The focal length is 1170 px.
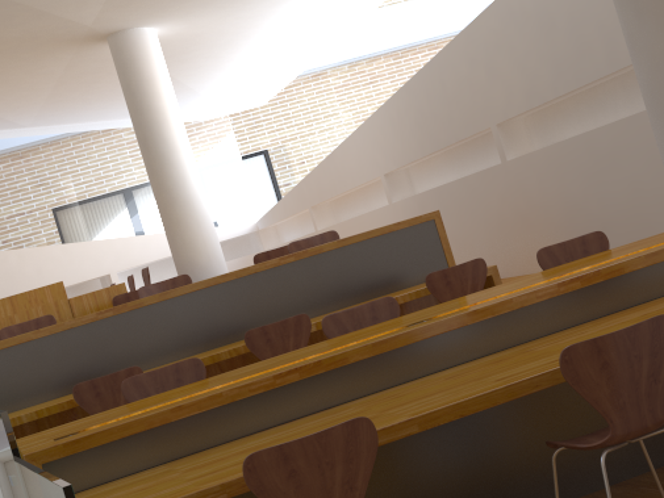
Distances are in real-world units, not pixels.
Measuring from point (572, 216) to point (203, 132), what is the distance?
7.78 metres

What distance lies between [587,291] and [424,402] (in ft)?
3.77

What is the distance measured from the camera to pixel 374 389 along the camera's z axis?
14.0 feet

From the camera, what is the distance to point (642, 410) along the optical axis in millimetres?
3469

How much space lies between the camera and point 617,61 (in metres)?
6.62

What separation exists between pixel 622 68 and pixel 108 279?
28.4 ft

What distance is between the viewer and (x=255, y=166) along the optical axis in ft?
46.4

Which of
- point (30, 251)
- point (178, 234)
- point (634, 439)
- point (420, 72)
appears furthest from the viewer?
point (30, 251)

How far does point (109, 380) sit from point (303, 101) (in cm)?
633

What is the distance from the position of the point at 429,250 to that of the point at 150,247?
23.2ft

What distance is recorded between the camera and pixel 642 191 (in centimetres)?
675

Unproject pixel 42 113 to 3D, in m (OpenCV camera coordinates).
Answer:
(-3.26, -1.53, 12.93)

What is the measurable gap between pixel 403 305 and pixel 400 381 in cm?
301

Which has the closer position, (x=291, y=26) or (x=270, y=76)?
(x=291, y=26)

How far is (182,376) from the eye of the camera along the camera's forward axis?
5.18 meters

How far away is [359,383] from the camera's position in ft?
14.0

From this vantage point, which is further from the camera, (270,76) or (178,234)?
(270,76)

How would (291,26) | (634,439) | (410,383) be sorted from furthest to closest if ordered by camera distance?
(291,26) > (410,383) > (634,439)

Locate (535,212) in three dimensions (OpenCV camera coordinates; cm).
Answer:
(135, -24, 792)

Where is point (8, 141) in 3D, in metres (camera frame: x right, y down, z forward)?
(-3.89, -1.30, 13.78)

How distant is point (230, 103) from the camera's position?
14.3 meters

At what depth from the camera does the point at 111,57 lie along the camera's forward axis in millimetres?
10723

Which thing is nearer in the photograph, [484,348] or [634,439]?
[634,439]
